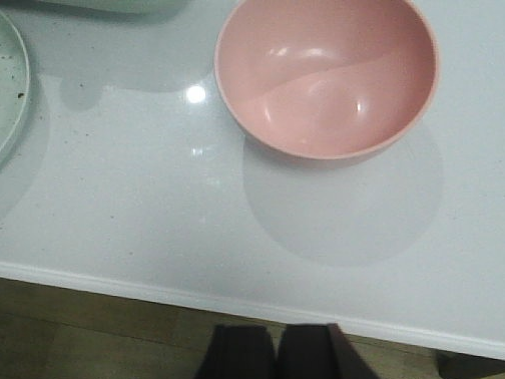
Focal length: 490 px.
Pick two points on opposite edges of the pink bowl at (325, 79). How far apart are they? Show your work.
True size ≈ 13.1 cm
Edges: (217, 79), (437, 79)
Size in pixels = 437 − 217 = 220 px
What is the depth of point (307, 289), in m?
0.318
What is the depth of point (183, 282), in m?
0.321
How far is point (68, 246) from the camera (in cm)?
32.8
